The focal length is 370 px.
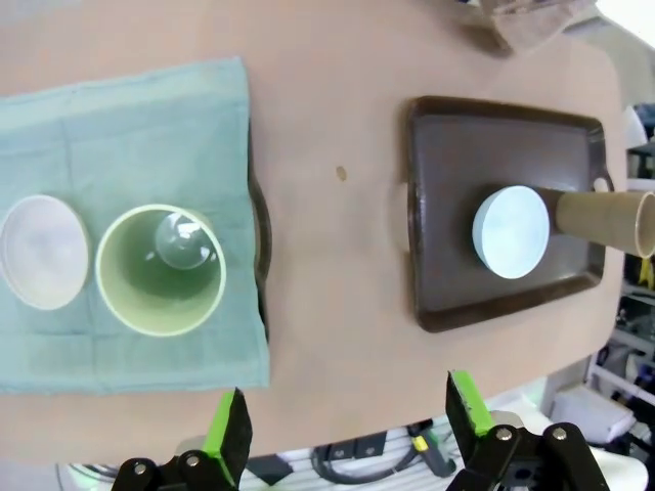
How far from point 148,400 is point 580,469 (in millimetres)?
444

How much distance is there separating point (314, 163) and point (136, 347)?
0.945ft

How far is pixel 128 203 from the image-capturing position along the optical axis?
33.3 centimetres

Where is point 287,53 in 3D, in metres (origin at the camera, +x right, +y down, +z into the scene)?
(-0.039, -0.225, 0.376)

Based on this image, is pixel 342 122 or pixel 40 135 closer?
pixel 40 135

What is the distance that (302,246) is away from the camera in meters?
0.428

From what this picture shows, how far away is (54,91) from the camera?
283mm

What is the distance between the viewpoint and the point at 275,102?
0.385 m

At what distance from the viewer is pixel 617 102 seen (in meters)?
0.499

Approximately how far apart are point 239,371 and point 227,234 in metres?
0.160

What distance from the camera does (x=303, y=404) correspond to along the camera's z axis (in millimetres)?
471

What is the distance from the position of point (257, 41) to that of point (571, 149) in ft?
1.574

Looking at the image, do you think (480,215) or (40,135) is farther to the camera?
(480,215)

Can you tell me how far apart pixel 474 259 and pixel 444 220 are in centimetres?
7.1

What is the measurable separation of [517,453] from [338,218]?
0.368 meters

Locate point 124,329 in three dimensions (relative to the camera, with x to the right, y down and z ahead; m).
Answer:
(-0.214, 0.083, 0.359)

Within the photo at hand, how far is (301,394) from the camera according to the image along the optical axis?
0.467 metres

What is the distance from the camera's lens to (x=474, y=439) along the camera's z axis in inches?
3.76

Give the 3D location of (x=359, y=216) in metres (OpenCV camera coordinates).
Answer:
(0.046, -0.045, 0.446)

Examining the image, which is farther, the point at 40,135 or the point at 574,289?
the point at 574,289

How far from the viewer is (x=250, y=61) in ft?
1.194
